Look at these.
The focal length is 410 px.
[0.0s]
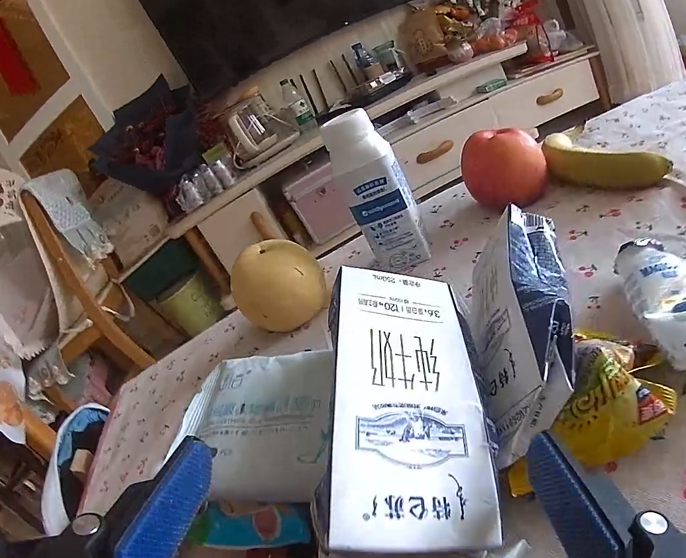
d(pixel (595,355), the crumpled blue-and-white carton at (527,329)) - 2.9cm.
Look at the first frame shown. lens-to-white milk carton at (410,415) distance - 12.8cm.
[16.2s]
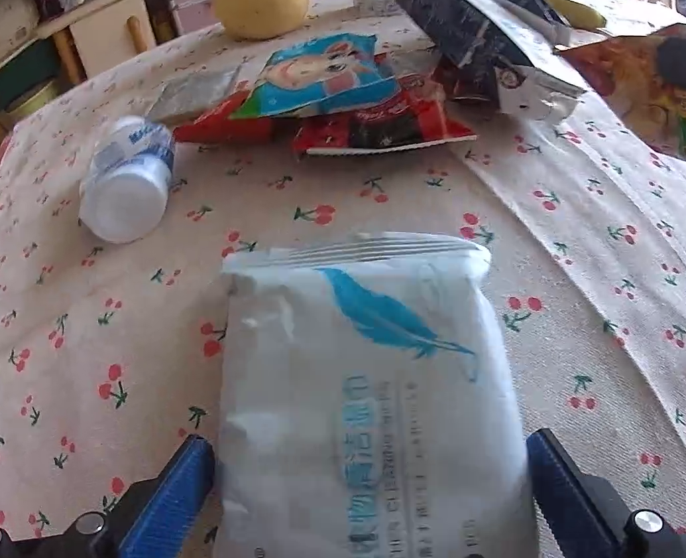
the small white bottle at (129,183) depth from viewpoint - 15.7cm.
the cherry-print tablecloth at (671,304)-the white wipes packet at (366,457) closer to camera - The white wipes packet.
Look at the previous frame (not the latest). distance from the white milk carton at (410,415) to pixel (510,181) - 25.4cm.
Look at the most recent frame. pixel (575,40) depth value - 29.8cm.
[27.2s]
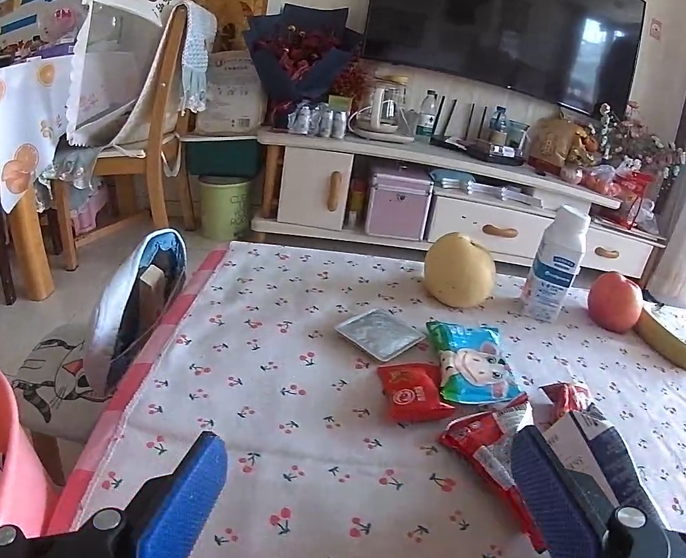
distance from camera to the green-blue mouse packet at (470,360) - 32.5cm.
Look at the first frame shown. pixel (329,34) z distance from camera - 136.9cm.
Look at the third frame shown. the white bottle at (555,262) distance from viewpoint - 40.8cm.
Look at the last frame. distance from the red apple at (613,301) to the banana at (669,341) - 9.9cm.
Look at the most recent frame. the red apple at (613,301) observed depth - 42.6cm.
